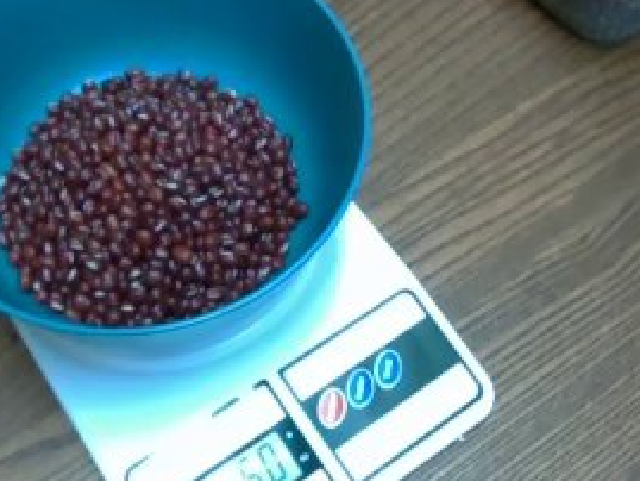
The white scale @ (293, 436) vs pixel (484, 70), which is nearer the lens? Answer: The white scale @ (293, 436)
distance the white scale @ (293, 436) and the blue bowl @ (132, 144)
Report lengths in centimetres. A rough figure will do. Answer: Approx. 13 centimetres
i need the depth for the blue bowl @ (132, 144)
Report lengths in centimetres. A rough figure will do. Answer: Approx. 31 centimetres
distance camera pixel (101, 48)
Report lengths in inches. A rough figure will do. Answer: Approx. 13 inches
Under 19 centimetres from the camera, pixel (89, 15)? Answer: No
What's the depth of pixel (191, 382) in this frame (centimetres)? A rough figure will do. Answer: Approx. 31 centimetres
